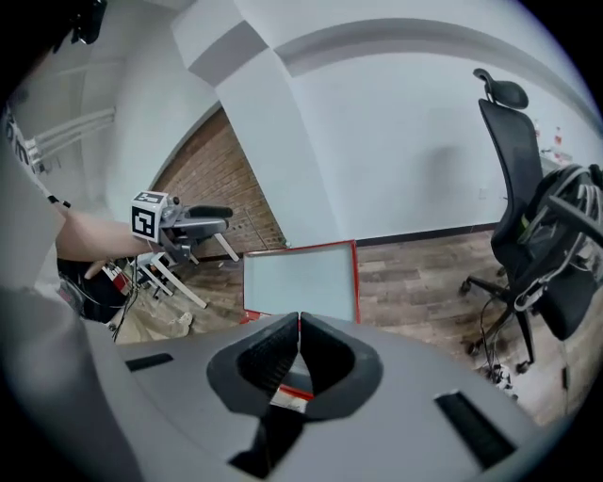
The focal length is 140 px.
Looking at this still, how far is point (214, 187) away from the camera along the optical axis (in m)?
1.210

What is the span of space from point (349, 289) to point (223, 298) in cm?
138.4

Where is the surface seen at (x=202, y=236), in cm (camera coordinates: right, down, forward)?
(-19.0, -1.2, 24.4)

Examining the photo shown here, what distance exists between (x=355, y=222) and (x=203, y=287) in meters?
1.864

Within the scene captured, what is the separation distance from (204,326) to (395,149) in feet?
6.664

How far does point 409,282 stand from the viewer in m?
0.782

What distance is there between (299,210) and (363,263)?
2.097 ft

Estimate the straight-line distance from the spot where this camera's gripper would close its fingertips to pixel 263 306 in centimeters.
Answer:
35.0

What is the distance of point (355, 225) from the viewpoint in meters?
1.104

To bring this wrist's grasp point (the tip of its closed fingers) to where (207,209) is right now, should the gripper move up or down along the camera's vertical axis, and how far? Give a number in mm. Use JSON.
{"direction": "up", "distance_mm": 128}

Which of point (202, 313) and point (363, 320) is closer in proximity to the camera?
point (363, 320)

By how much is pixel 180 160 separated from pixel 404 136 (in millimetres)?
1915

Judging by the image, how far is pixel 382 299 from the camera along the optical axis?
780mm

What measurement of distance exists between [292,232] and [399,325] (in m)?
0.919

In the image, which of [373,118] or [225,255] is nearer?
[373,118]

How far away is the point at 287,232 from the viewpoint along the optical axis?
1085 mm

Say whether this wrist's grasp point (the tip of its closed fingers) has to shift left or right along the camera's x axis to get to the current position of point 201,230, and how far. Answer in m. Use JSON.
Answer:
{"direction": "left", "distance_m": 0.177}

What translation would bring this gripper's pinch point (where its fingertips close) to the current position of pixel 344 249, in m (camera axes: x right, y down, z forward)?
(0.112, -0.036, 0.224)

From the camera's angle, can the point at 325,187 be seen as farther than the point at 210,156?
No

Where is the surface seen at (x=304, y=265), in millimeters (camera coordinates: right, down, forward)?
(12, 60, 371)

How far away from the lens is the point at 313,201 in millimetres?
885

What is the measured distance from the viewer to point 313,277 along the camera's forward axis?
1.178 feet

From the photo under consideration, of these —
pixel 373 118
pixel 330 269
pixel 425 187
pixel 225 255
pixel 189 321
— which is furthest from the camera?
pixel 225 255

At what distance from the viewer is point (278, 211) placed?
0.990 metres

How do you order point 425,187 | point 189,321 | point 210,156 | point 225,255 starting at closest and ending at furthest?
point 425,187
point 210,156
point 189,321
point 225,255

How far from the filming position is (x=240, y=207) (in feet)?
4.239

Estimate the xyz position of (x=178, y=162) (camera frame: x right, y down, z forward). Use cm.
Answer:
(-126.3, -83.9, 109.2)
